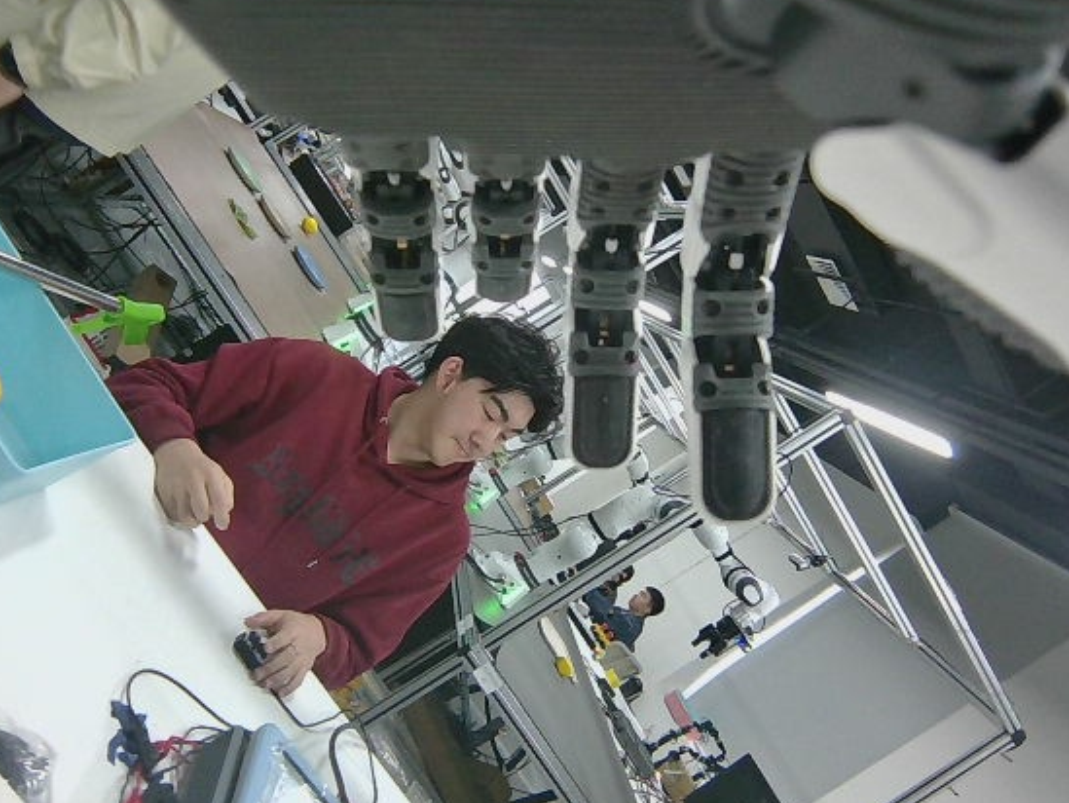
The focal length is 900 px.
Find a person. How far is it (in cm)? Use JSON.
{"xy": [349, 472], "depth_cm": 147.4}
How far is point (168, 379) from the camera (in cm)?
138.3
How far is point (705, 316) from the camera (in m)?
0.187
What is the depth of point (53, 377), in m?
0.924
